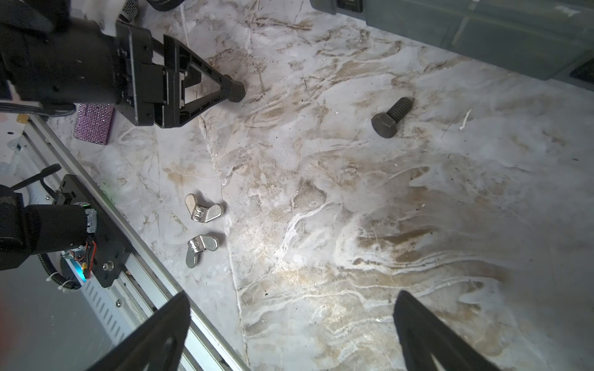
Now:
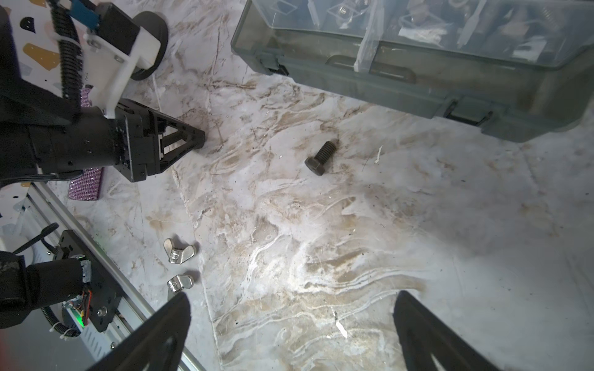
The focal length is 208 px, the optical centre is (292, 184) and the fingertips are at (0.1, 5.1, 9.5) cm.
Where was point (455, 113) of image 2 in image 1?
out of view
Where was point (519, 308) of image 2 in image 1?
out of view
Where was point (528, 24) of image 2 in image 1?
out of view
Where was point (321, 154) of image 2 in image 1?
[395, 111]
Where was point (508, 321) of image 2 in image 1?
out of view
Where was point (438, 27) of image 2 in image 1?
out of view
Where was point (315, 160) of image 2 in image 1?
[390, 117]
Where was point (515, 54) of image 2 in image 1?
out of view
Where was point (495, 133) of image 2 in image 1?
out of view
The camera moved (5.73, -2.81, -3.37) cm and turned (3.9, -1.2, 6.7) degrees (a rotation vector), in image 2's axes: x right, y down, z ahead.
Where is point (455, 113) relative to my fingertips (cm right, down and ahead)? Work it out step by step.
In image 1: out of view, so can't triangulate
Depth by eye ~ 16.3 cm
Right of the camera ~ 12.8 cm
Down from the camera ~ -5.2 cm
From the fingertips = (right, down, depth) - fingertips = (12.8, -5.2, 16.3) - (0.1, 5.1, 9.5) = (12.7, -10.3, 6.8) cm
Between the fingers? no
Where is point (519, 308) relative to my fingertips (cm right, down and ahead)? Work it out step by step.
In image 1: out of view, so can't triangulate
Depth by eye ~ 16.1 cm
Right of the camera ~ 17.6 cm
Down from the camera ~ 9.0 cm
From the fingertips = (right, down, depth) - fingertips = (17.6, 9.0, 16.1) - (0.1, 5.1, 9.5) = (17.5, 3.9, 6.6) cm
Between the fingers? no
